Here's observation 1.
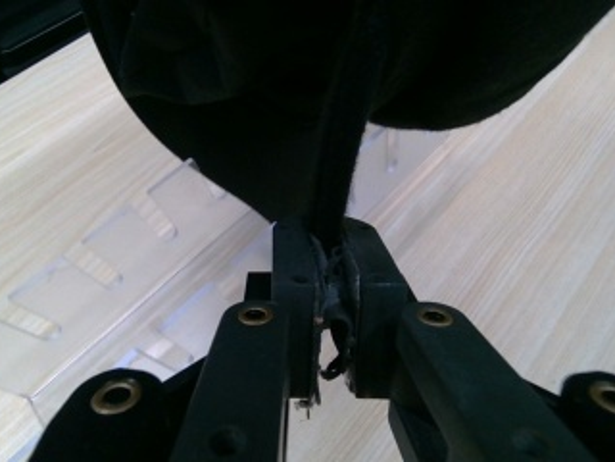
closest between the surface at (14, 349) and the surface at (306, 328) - The surface at (306, 328)
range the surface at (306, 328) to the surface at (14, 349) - 7.3 inches
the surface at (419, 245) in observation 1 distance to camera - 10.1 inches
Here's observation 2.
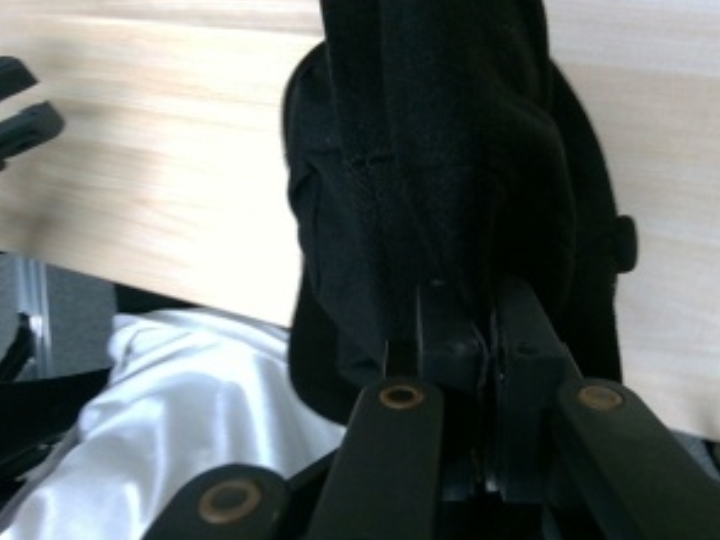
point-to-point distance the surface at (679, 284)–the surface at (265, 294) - 10.5 inches
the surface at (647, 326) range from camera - 11.1 inches
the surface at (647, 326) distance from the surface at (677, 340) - 0.7 inches
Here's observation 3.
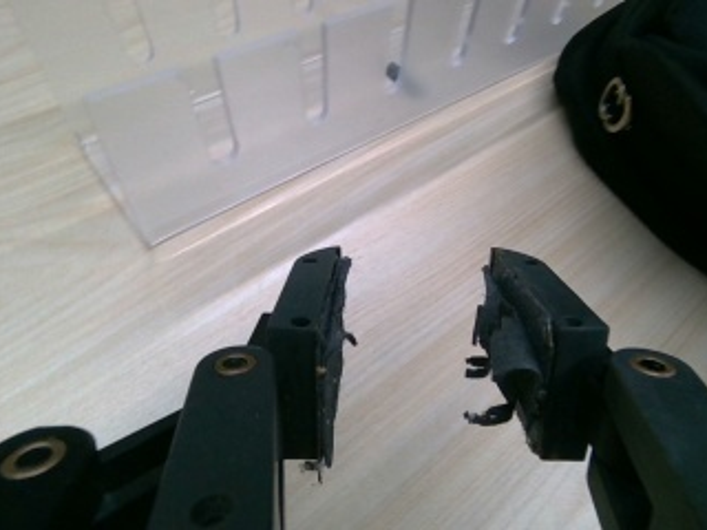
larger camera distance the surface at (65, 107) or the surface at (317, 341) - The surface at (65, 107)
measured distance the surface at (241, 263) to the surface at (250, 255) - 0.2 inches
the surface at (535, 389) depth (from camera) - 3.1 inches
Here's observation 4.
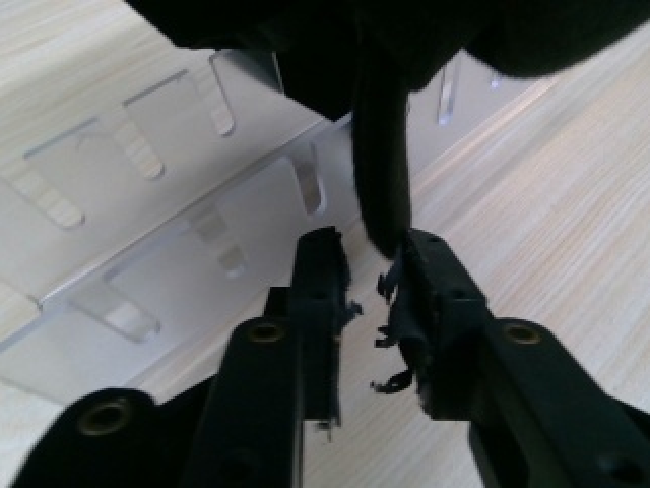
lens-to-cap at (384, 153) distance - 4.4 inches
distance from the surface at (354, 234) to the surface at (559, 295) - 3.8 inches
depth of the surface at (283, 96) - 8.8 inches
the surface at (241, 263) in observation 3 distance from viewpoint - 7.3 inches
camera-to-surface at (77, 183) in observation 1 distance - 12.2 inches
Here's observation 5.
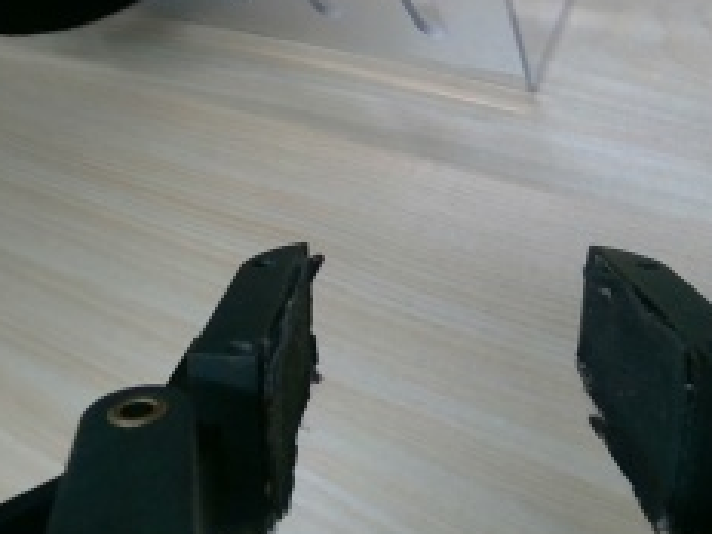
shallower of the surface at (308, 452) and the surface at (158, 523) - The surface at (158, 523)
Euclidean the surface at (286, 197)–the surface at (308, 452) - 3.6 inches
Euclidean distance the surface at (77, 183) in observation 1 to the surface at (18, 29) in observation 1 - 33.0 inches
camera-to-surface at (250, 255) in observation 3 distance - 7.4 inches
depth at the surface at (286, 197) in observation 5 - 9.8 inches
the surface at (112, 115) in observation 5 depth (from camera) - 11.4 inches
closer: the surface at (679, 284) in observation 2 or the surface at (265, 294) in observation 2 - The surface at (679, 284) in observation 2
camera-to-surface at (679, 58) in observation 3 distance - 7.2 inches
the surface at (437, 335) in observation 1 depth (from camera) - 2.8 inches
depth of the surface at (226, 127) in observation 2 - 14.6 inches
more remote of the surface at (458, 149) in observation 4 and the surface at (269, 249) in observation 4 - The surface at (458, 149) in observation 4
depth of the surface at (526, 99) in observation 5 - 8.8 inches
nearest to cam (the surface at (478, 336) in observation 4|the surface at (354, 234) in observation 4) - The surface at (478, 336) in observation 4
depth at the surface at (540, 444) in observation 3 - 3.1 inches
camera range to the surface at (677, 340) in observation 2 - 10.8 inches
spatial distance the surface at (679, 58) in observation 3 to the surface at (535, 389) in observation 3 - 6.9 inches
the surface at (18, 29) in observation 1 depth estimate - 34.7 inches
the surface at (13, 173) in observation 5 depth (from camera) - 11.9 inches
